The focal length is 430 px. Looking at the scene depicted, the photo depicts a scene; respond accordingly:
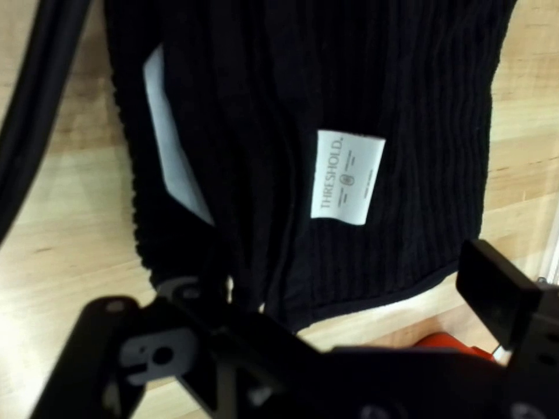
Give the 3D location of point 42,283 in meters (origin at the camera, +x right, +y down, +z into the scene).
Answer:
(-0.100, 0.031, 0.177)

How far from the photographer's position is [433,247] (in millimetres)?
219

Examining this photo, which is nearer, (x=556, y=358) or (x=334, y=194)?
(x=556, y=358)

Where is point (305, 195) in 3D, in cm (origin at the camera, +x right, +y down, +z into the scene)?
(1.0, -0.5, 17.1)

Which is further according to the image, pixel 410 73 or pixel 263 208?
pixel 410 73

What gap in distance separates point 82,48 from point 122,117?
35mm

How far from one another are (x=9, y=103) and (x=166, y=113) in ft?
0.187

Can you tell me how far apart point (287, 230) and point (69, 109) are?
0.313 feet

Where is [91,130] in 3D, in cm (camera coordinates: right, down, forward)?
(-7.4, -3.1, 16.6)

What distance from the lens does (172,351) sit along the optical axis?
4.44 inches

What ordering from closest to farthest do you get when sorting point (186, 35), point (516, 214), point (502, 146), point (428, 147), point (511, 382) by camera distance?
point (511, 382) < point (186, 35) < point (428, 147) < point (502, 146) < point (516, 214)

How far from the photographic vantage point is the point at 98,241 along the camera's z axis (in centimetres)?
18.2

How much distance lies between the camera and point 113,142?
17.1 centimetres

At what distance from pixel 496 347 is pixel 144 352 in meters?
0.370

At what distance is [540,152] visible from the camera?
31.4 centimetres

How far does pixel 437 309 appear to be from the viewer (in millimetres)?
324

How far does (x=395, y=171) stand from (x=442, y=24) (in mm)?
67

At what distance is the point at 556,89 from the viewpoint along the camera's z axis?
0.972ft

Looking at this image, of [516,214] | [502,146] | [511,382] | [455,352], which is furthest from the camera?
[516,214]

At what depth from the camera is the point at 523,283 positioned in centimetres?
12.8

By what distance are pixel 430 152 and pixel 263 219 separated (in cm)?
9.8

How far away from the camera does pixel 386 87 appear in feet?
0.545

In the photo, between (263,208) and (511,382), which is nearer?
(511,382)
